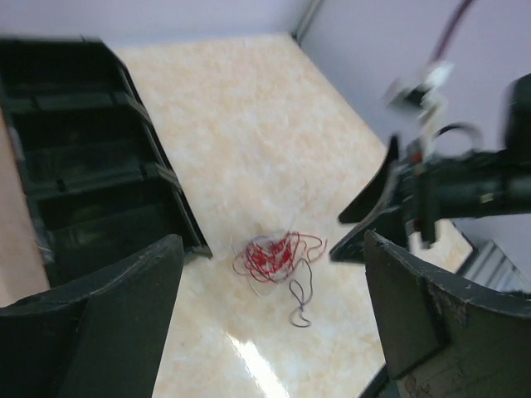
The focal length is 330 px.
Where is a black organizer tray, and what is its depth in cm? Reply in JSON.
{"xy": [105, 196], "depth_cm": 38.8}
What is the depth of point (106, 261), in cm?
39.9
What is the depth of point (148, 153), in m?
0.473
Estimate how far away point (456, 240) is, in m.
0.703
